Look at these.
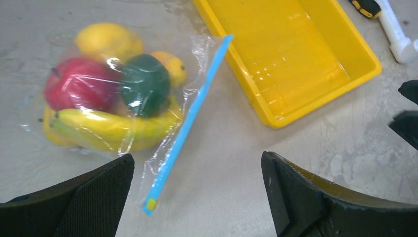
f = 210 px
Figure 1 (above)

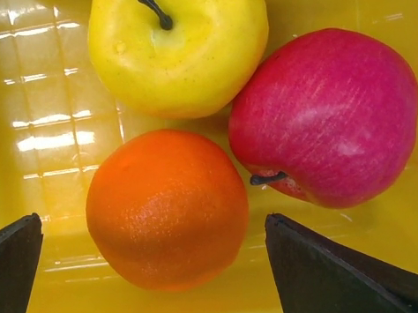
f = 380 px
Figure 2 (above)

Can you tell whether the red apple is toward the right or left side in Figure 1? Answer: left
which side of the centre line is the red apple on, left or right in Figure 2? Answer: right
